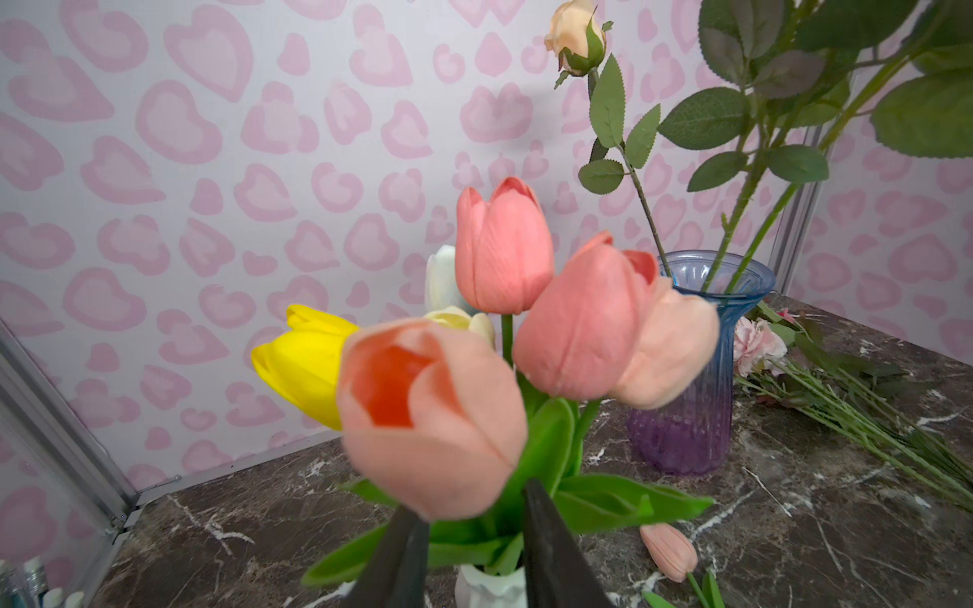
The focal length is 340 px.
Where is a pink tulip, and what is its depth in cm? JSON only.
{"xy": [504, 248], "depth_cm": 10.5}
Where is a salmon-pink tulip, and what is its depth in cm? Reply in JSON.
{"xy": [575, 343], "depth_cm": 9.0}
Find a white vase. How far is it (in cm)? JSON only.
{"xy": [504, 585], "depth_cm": 15.8}
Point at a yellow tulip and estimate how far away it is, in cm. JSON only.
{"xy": [299, 362], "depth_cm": 10.9}
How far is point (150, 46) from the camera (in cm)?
32.4
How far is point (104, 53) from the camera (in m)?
0.315
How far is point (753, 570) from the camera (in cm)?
30.5
